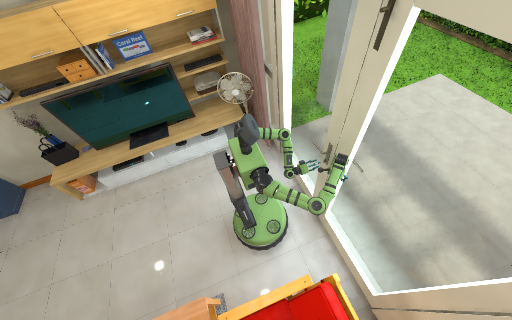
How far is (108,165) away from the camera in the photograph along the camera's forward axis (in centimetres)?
245.3

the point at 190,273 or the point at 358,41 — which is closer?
the point at 358,41

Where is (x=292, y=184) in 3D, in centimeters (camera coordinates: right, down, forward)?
(44.2, 29.7, 247.7)

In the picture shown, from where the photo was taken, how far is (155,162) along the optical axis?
8.843ft

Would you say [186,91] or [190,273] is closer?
[190,273]

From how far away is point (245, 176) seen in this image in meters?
1.175

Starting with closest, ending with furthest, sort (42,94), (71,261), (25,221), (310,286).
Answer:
(310,286) → (42,94) → (71,261) → (25,221)

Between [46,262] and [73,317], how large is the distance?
0.785 metres

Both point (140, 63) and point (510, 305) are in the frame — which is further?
point (140, 63)

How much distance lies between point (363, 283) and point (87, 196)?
10.963 feet

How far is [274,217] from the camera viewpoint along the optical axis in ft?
6.653

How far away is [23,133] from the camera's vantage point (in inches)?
94.33

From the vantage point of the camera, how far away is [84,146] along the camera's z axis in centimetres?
266.7

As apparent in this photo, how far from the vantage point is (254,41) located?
1.673 metres

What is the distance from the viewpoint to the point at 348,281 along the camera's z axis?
72.82 inches

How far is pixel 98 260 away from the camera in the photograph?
2.241 meters

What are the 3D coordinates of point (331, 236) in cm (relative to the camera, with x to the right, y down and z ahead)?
(75.6, 76.6, 204.7)

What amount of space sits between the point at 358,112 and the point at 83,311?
2.919m

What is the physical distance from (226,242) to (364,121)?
181.0 cm

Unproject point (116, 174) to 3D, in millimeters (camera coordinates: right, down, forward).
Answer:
(-1782, 185, 2612)

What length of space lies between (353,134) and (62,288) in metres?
3.100

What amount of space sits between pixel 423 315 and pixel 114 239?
2.820 metres

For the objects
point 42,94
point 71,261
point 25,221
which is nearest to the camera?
point 42,94
